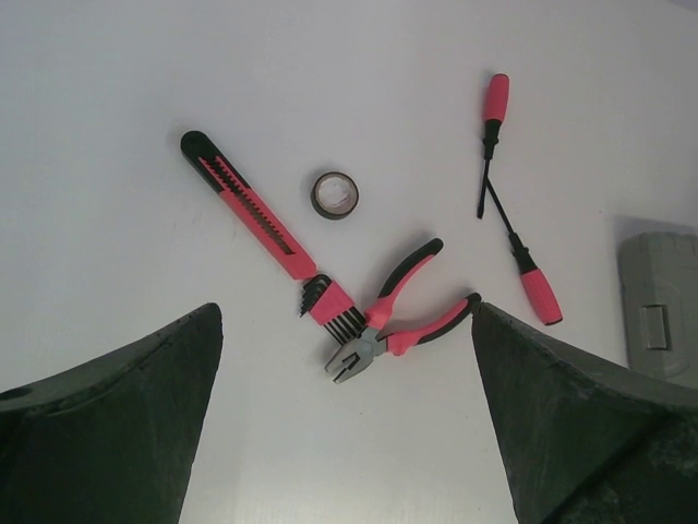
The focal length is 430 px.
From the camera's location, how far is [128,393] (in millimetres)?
87

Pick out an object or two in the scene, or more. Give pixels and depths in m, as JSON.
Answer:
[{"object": "pliers", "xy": [376, 331], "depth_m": 0.358}, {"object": "screwdrivers", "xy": [540, 297], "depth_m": 0.412}]

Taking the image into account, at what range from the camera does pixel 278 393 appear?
13.57 inches

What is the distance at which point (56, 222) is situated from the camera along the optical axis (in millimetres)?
327

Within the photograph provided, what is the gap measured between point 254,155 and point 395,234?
0.147m

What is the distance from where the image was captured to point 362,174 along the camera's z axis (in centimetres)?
40.4

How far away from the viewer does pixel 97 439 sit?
0.077m

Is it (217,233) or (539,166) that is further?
(539,166)

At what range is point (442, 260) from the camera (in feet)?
1.336

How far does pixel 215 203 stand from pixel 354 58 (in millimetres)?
207

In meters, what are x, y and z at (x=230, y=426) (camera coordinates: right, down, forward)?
(-0.095, 0.128, 0.331)

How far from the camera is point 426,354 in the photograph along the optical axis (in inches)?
15.15

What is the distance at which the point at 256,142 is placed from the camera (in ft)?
1.253

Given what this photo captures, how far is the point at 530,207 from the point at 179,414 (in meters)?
0.420

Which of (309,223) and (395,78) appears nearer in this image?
(309,223)

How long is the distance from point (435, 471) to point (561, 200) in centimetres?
30.7

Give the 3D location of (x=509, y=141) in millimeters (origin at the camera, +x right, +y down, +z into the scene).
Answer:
(171, -131, 457)
